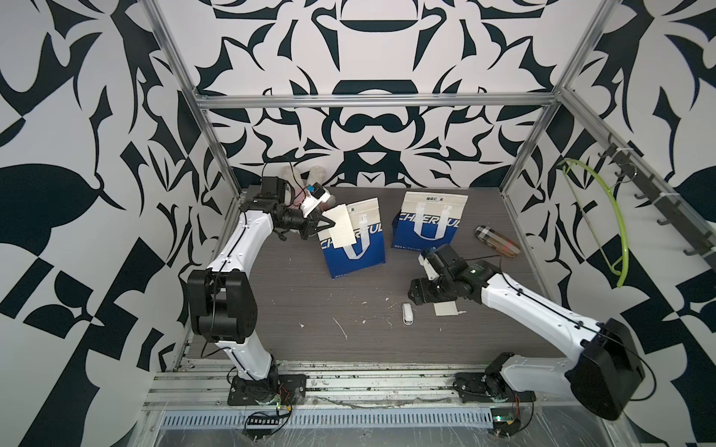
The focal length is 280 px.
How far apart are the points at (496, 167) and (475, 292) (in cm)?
78.8
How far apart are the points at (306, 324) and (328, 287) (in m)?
0.13
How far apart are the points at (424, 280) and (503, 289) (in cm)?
22.9
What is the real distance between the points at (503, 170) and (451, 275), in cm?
76.7
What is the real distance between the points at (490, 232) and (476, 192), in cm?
25.4
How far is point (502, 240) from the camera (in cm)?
102.6
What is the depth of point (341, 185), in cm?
125.6
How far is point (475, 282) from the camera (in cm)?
56.6
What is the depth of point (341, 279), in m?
0.95
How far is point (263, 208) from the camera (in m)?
0.63
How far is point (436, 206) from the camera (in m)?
0.88
